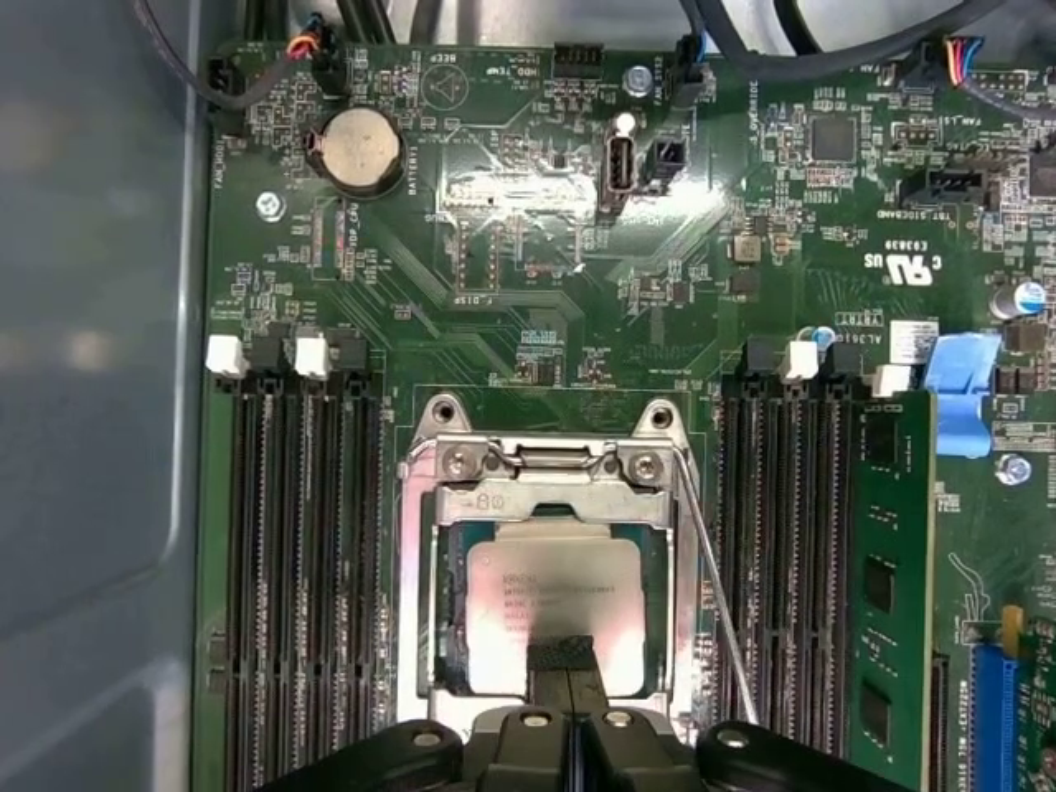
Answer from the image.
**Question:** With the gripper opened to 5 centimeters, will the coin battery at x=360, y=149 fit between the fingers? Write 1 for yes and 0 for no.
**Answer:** 1

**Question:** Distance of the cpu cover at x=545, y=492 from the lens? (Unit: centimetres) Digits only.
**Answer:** 16.2

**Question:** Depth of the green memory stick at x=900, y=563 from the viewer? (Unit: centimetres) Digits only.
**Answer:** 14.5

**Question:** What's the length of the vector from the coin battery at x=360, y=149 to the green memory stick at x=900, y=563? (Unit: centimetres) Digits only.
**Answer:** 16.1

